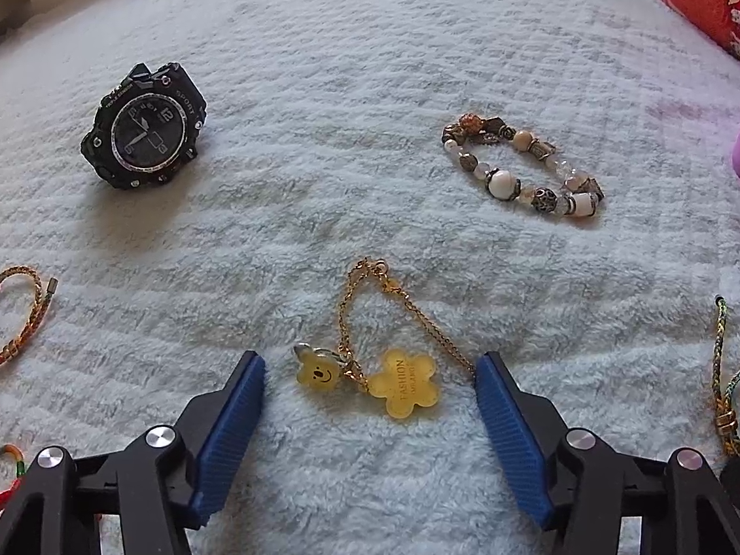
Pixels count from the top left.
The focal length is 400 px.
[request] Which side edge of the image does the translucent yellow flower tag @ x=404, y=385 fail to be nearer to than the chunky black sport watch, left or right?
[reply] left
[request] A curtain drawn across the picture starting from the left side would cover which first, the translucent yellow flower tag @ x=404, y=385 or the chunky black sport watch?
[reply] the chunky black sport watch
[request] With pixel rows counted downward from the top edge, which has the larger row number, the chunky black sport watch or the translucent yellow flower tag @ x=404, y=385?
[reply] the translucent yellow flower tag
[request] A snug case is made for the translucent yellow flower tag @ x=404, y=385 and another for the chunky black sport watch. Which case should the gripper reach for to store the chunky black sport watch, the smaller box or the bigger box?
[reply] the bigger box
